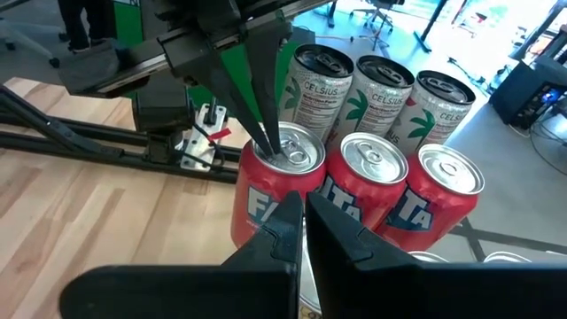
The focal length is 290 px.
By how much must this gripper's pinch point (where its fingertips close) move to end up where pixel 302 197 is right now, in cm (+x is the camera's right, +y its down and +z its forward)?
(0.4, 1.0, 8.9)

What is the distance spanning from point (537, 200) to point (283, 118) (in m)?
2.608

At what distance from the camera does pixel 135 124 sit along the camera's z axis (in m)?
0.415

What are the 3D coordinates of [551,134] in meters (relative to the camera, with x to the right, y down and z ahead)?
(2.679, -0.209, 2.823)

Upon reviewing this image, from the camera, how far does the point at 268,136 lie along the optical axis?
0.622ft

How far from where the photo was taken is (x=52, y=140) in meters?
0.454

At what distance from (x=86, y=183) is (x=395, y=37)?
4182mm

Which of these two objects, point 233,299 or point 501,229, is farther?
point 501,229

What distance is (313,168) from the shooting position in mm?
200

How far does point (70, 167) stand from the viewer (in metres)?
0.469

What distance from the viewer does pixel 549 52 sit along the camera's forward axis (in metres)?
2.791

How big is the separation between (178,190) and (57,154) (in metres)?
0.210

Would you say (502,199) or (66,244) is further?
(502,199)

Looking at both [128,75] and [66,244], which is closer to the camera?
[128,75]

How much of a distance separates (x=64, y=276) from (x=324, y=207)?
1.353 feet

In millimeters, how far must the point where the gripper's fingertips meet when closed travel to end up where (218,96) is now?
98

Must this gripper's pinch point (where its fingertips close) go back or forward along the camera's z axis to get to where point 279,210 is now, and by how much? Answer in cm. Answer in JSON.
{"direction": "back", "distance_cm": 2.2}

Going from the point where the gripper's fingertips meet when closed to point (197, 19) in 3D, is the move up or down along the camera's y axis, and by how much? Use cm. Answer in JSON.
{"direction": "up", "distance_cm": 9.3}

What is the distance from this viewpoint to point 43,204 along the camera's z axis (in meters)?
0.415

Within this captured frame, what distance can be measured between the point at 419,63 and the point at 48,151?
3.688 meters

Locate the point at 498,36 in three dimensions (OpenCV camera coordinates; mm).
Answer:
(2886, -1577, 3783)

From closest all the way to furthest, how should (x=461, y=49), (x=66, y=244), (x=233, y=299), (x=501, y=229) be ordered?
1. (x=233, y=299)
2. (x=66, y=244)
3. (x=501, y=229)
4. (x=461, y=49)

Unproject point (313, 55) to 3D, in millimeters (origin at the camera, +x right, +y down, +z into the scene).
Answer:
(27, -86, 247)

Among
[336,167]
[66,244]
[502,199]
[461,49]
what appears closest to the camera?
[336,167]

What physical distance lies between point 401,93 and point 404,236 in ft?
0.397

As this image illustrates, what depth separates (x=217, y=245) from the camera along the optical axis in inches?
16.77

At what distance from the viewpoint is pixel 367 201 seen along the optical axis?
8.13 inches
